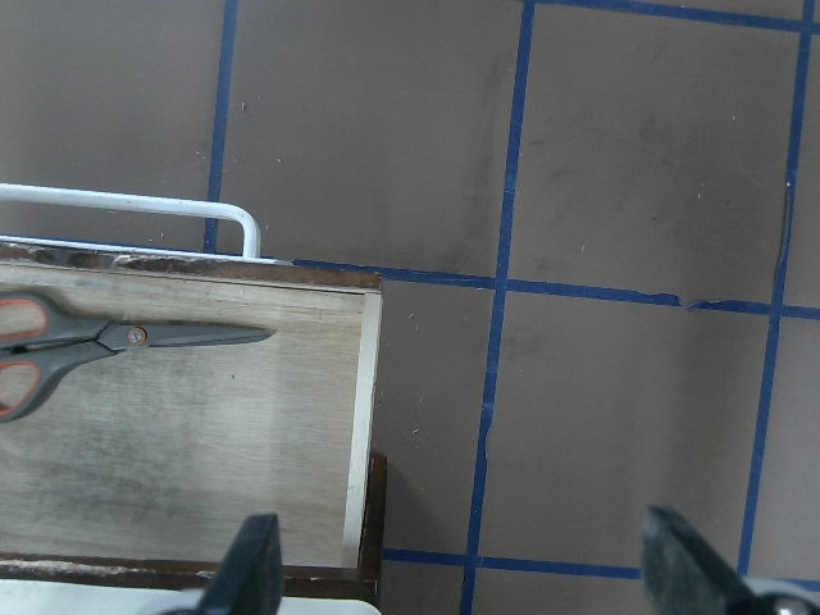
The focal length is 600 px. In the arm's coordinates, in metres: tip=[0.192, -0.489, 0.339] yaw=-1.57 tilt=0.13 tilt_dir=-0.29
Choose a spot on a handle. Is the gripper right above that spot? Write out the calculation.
Handle: pixel (13, 192)
Spot straight below the gripper: (416, 385)
Offset right in the picture ≈ -0.231 m
Offset up in the picture ≈ 0.132 m
Picture right, in the arm's axes = (cos(yaw), sin(yaw)) = (cos(-1.57), sin(-1.57)) = (0.001, -1.000)
Picture up, in the arm's axes = (-sin(yaw), cos(yaw)) = (1.000, 0.001)
Move = offset right × picture right + offset up × picture up = -0.231 × (0.001, -1.000) + 0.132 × (1.000, 0.001) = (0.132, 0.231) m
Target = tip + move = (0.192, -0.489) + (0.132, 0.231) = (0.324, -0.258) m
Length of the move = √(0.132² + 0.231²) = 0.266 m
Lined up (within 0.02 m)? 0.266 ≥ 0.02, so no
